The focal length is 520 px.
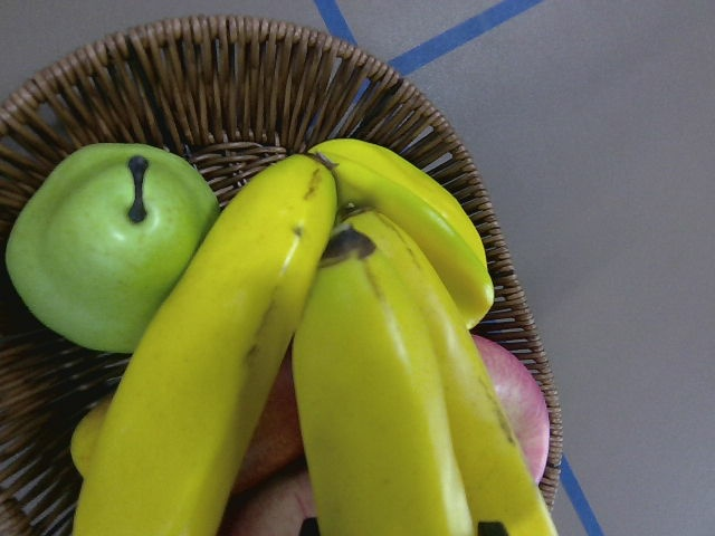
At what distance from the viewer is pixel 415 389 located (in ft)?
0.430

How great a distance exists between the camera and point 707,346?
35.9cm

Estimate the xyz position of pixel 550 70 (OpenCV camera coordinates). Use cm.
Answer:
(11.1, -11.3, 29.8)

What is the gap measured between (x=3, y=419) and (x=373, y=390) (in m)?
0.145

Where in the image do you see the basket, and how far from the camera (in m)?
[201, 67], 0.208 m

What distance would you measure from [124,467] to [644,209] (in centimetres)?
32.3

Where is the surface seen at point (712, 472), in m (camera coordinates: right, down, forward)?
(0.256, 0.149, 0.370)

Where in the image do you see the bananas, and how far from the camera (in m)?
[368,379], 0.133 m

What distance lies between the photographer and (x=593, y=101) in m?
0.310

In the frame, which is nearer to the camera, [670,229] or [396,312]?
[396,312]

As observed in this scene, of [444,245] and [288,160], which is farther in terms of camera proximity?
[444,245]

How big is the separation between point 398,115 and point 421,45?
6.4 cm

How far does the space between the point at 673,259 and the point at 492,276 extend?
173mm

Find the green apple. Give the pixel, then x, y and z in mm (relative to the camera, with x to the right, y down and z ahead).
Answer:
(101,240), at (-72, -7, 145)

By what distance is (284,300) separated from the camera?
0.151 metres

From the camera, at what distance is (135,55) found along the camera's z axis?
0.635 ft

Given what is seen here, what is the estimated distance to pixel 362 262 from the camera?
134 millimetres

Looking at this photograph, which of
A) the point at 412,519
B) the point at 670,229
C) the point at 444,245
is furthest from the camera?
the point at 670,229

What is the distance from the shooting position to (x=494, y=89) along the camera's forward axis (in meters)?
0.286

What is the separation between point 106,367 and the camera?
219mm
